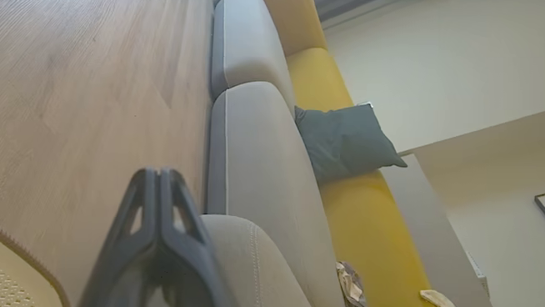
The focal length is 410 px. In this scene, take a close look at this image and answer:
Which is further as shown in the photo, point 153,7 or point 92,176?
point 153,7

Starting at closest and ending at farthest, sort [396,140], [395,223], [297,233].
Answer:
[297,233]
[395,223]
[396,140]

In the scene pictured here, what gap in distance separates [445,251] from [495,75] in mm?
1210

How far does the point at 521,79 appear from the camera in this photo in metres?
2.516

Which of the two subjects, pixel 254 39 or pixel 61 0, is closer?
pixel 61 0

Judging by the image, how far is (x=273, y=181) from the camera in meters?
1.376

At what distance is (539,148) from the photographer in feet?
8.141

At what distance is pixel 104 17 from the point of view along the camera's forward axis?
43.16 inches

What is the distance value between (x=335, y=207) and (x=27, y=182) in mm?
1450

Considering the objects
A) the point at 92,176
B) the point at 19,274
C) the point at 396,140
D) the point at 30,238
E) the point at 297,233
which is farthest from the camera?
the point at 396,140

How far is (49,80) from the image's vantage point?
764 millimetres

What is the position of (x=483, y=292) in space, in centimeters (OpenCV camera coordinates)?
(77.2, 51.9, 177.3)

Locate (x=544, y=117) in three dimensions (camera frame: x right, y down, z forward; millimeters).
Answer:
(1321, -186, 2358)

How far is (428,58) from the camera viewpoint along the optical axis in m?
2.906

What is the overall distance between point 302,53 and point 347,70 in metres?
0.414

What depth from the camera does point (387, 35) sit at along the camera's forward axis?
3.246 meters

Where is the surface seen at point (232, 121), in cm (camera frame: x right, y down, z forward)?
(-16.5, -13.0, 166.7)

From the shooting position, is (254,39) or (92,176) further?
(254,39)

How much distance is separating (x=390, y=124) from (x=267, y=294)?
6.891 feet

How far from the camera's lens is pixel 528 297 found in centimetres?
203.2

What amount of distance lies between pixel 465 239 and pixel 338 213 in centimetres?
79.3

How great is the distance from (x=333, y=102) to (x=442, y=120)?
606 millimetres

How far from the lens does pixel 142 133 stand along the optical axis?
1139 millimetres
